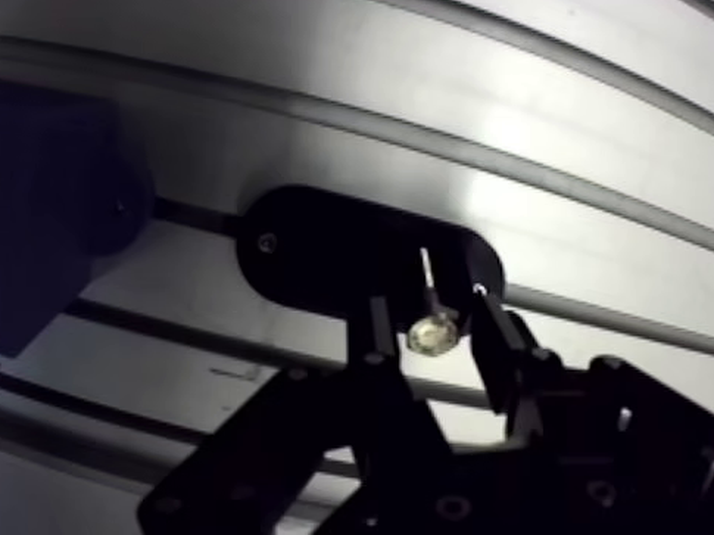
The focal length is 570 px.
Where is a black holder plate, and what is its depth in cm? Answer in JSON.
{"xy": [329, 245], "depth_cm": 20.5}
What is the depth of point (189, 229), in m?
0.21
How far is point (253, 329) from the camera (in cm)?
22.4
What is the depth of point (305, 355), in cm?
23.3
